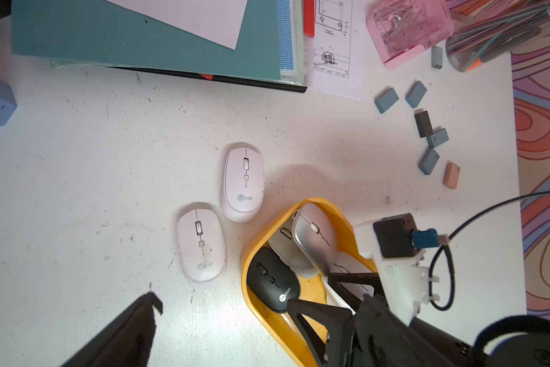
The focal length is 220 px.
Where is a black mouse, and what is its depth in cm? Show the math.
Position in the image: (272, 281)
Endpoints: (257, 296), (287, 266)
Apparent size = √((287 - 257)² + (296 - 266)²) = 42 px
Actual size ≈ 5.7 cm
Depth = focal length · actual size / apparent size = 220 · 5.7 / 42 = 29.9 cm
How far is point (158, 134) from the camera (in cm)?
30.0
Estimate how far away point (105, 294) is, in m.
0.275
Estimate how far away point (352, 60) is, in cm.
39.1
